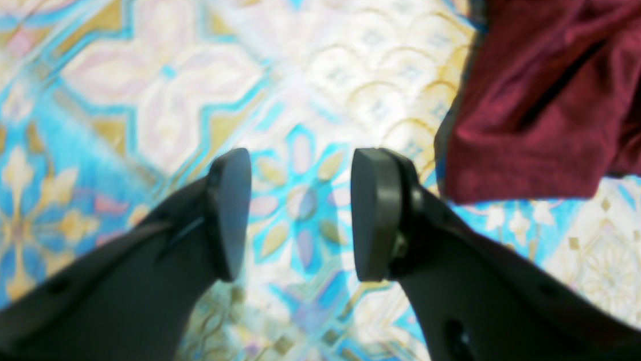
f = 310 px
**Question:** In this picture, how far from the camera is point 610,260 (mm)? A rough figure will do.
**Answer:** 192 mm

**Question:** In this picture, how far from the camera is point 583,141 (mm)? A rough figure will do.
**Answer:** 181 mm

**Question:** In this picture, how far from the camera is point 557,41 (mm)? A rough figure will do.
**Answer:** 180 mm

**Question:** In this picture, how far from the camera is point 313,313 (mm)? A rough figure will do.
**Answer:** 150 mm

